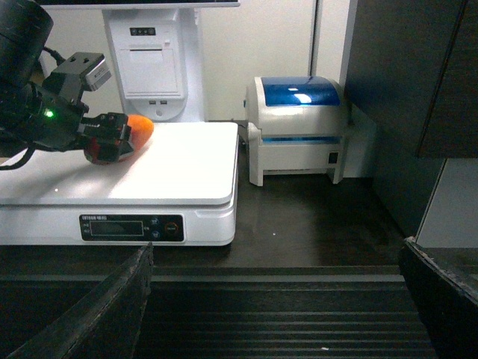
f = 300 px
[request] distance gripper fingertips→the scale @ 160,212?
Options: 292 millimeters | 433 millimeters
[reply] 292 millimeters
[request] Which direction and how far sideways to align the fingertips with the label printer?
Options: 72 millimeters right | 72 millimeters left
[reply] 72 millimeters right
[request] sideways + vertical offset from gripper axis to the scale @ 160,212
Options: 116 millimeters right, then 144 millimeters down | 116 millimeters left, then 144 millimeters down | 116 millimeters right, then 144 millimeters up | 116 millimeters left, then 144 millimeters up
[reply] 116 millimeters left, then 144 millimeters down
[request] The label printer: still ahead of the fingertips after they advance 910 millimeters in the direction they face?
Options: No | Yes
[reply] No
